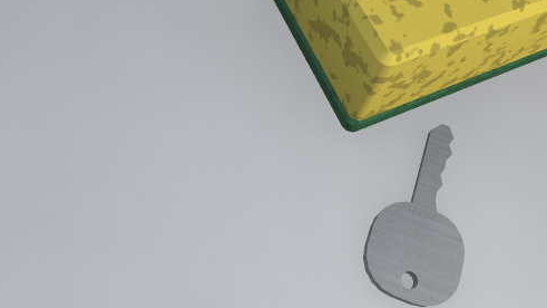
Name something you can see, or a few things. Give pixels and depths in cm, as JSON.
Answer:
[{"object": "key", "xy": [418, 237], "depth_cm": 10.5}, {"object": "sponge", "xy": [440, 17], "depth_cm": 9.1}]

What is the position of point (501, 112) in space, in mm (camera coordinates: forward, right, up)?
(124, 66, 12)

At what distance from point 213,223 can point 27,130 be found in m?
0.05

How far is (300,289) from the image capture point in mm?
101

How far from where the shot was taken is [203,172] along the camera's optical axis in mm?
110

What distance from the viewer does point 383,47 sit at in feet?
0.29

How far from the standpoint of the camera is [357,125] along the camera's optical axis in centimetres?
11.3

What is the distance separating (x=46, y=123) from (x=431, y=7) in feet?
0.31

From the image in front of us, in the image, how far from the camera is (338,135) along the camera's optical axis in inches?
4.61

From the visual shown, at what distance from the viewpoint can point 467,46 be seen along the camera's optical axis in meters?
0.10

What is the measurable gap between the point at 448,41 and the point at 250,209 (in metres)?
0.06

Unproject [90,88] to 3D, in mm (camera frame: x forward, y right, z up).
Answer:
(117, -47, 17)

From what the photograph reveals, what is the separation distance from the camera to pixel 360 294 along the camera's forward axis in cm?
10.2

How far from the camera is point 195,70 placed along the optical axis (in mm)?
121
